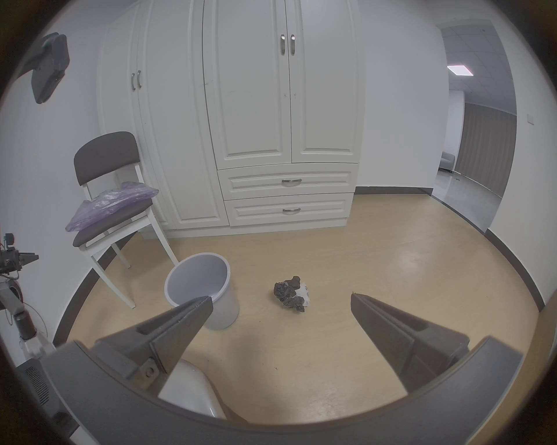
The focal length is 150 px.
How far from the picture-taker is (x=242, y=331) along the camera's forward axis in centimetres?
48.9

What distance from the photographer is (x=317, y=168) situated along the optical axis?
778mm

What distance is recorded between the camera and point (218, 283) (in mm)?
590

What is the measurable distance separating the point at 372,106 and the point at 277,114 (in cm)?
108.9

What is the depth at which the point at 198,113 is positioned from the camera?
1.889ft

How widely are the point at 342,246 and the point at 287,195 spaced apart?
0.45 metres

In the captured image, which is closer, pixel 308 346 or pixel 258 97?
pixel 308 346

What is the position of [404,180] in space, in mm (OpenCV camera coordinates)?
(1477, -507, 1410)

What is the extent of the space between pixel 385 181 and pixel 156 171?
2038mm

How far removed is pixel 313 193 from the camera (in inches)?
33.91

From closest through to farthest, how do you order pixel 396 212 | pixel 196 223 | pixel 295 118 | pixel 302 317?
pixel 302 317
pixel 295 118
pixel 196 223
pixel 396 212

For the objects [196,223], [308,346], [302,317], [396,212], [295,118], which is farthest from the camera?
[396,212]

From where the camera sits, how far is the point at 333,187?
84.2 cm

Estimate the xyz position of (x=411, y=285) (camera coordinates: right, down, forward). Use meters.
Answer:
(0.673, 0.312, 0.571)

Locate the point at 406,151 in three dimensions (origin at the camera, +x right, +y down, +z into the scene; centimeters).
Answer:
(137.3, -77.2, 122.4)

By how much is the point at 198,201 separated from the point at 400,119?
6.344ft

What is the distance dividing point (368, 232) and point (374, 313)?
1059mm

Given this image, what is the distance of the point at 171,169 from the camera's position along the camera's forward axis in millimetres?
710

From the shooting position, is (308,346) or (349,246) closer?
(308,346)

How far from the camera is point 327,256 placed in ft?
2.63

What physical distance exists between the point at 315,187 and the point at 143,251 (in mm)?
1267

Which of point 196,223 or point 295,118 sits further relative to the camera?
point 196,223

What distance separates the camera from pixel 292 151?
28.49 inches
